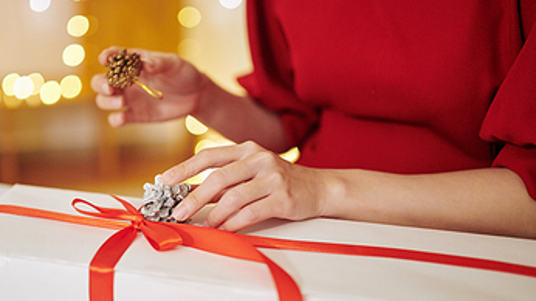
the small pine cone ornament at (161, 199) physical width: 1.8 inches
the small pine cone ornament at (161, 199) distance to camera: 25.4 inches
